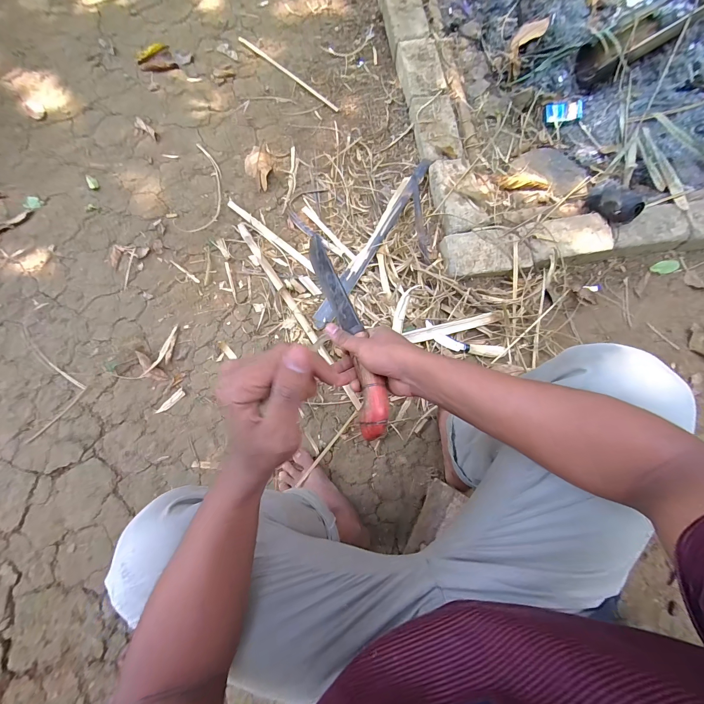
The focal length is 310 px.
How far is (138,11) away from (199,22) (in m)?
0.266

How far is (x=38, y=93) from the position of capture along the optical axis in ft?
3.333

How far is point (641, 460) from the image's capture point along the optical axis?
243mm

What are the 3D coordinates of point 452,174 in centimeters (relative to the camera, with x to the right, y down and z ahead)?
(26.0, -45.9, 81.3)

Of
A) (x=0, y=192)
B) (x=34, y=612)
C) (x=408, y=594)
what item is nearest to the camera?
(x=408, y=594)

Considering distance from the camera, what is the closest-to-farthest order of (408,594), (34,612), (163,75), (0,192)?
1. (408,594)
2. (34,612)
3. (0,192)
4. (163,75)

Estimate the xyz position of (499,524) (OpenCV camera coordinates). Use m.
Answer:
(0.183, 0.215, 0.391)

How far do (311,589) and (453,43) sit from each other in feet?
4.660

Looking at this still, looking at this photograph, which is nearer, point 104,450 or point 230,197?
point 104,450

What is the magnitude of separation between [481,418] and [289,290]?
1.962 ft

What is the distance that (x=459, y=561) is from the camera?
0.405m

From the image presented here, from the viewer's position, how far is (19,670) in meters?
0.643

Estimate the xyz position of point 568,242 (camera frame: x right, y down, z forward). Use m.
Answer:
(0.542, -0.276, 0.787)

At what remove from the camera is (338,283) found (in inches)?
18.51

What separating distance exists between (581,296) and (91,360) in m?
1.235

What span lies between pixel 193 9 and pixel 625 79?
4.826ft

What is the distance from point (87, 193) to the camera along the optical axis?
90.2 cm

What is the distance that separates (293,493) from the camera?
0.530 metres

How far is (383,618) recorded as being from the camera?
37.6cm

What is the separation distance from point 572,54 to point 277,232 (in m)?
1.119

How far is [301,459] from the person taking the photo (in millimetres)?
696

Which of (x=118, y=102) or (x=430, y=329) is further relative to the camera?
(x=118, y=102)
